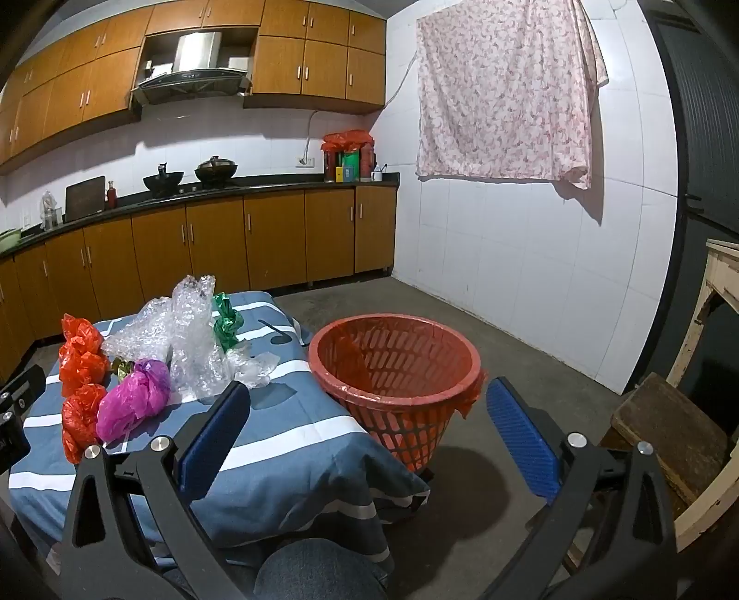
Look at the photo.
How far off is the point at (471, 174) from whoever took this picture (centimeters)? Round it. Close to 148 centimeters.
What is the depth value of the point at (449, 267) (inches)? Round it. I'd say 72 inches.
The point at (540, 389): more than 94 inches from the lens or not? no
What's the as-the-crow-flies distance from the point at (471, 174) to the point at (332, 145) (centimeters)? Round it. It comes to 123 centimeters.
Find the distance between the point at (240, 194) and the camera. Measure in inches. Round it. 61 inches from the camera.
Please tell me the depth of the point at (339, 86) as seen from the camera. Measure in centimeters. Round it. Estimated at 173 centimeters.
